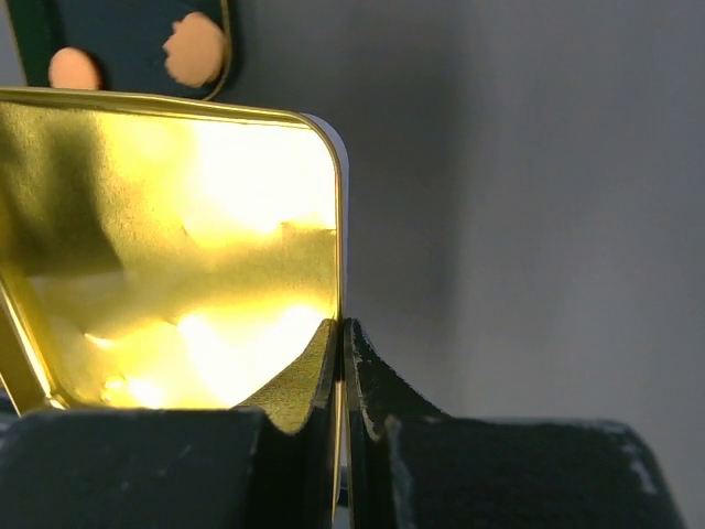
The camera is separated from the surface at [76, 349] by 8.1 inches.
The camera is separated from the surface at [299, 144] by 5.5 inches.
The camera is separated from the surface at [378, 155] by 10.1 inches.
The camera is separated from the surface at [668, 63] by 7.7 inches.
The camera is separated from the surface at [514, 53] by 8.5 inches.
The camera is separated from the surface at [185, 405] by 7.9 inches.
